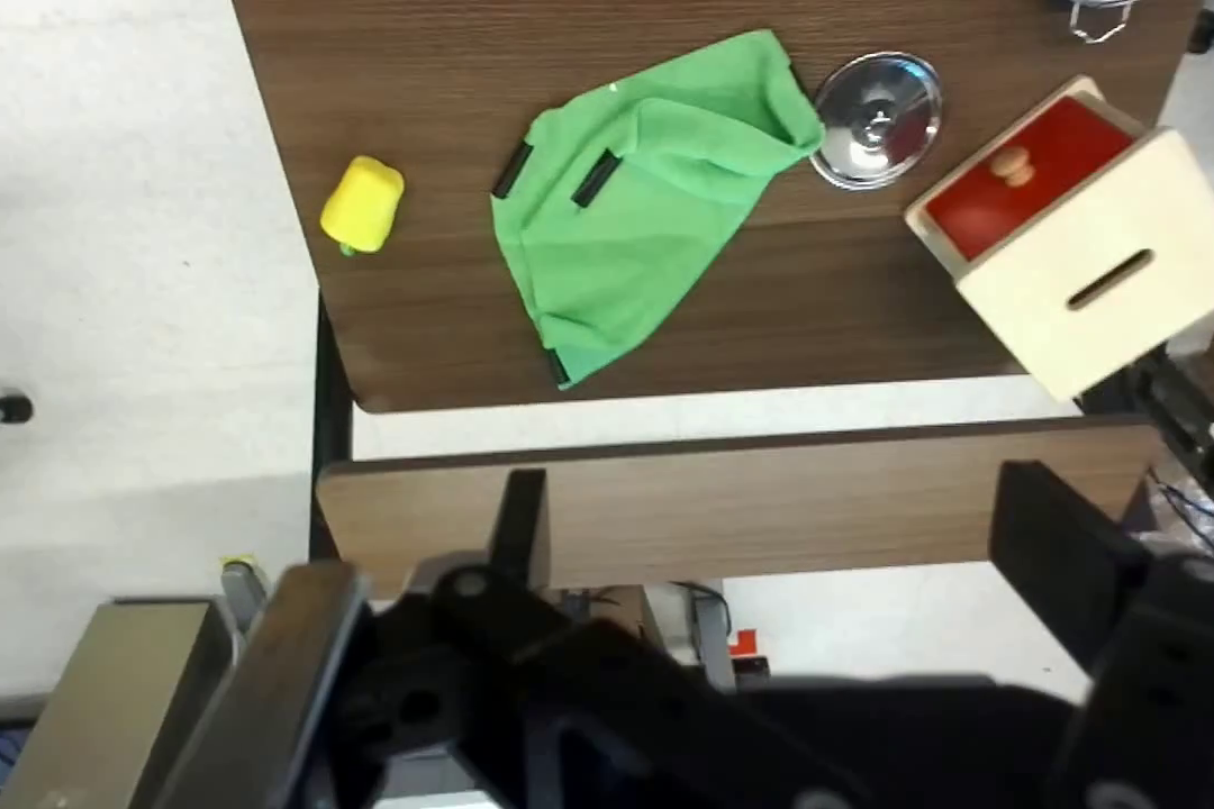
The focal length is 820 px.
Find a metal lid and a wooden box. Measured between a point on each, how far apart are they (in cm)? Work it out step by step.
Metal lid: pixel (868, 124), depth ≈ 55.4 cm
Wooden box: pixel (1097, 225), depth ≈ 48.9 cm
Gap in the image plane ≈ 14.4 cm
Depth gap = 55.4 - 48.9 = 6.5 cm
Straight-line distance = √(gap in the image plane² + depth gap²) = √(14.4² + 6.5²) = 15.8 cm
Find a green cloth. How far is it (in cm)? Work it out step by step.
Pixel: (625, 225)
Opposite edges: (510, 272), (818, 121)
Size in pixels = √((818 - 510)² + (272 - 121)²) = 343 px
Actual size ≈ 24.2 cm
Distance from the camera = focal length · actual size / size in pixels = 820 · 24.2 / 343 = 57.9 cm
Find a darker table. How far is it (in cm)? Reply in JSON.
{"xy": [784, 303], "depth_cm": 64.8}
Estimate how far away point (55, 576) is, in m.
1.76
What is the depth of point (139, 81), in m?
1.14
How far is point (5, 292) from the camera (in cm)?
133.6
